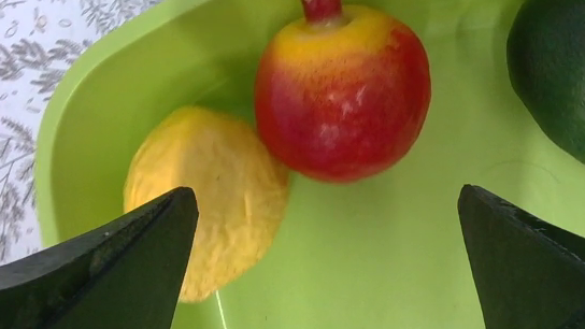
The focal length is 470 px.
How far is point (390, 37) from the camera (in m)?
0.172
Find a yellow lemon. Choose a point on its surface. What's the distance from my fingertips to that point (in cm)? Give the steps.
Where the fingertips would meet: at (326, 198), depth ≈ 14.9 cm
Yellow lemon: at (202, 152), depth ≈ 18.7 cm
Forward = object depth - fingertip depth = 18.7 - 14.9 = 3.8 cm
Right of the fingertips ≈ -5.0 cm
Down from the fingertips ≈ -1.4 cm
Straight-line distance = sqrt(forward^2 + right^2 + down^2) = sqrt(3.8^2 + (-5.0)^2 + (-1.4)^2) = 6.4 cm
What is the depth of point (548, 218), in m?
0.216
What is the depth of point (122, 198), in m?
0.213
